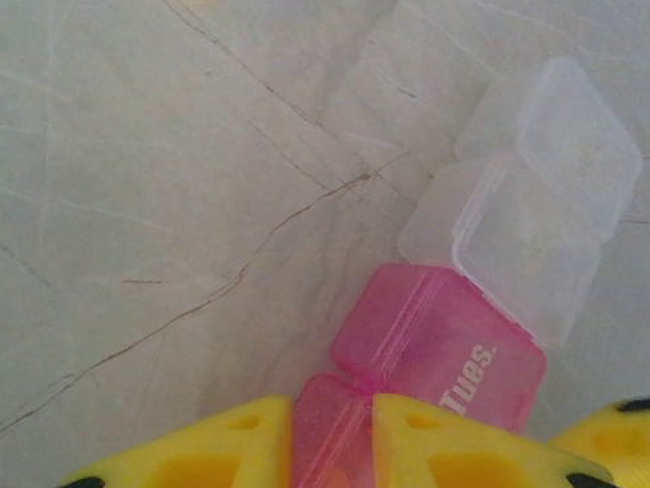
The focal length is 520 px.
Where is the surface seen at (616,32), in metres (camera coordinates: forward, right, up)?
(0.159, 0.091, 0.066)

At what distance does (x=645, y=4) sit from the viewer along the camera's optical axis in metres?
0.165

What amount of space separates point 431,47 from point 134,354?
0.096 meters

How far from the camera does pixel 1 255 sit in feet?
0.282

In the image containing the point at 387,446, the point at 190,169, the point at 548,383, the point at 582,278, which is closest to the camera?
the point at 387,446

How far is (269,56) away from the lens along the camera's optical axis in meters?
0.106

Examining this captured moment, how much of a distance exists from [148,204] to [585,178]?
9.8 cm

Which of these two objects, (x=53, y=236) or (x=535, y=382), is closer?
(x=53, y=236)

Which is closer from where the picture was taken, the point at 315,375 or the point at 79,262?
the point at 79,262

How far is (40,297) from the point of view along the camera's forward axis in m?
0.089

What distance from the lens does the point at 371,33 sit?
117 millimetres

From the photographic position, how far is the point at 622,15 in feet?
0.524

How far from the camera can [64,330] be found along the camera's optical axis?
9.1 centimetres

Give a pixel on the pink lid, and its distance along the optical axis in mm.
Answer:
(455, 357), 102 mm

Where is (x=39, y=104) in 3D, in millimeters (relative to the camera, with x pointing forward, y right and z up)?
(87, -48, 24)

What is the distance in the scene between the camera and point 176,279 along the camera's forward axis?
0.326 ft

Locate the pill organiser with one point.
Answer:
[364, 426]

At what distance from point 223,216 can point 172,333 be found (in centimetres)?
2.4

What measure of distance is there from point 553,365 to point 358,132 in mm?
90
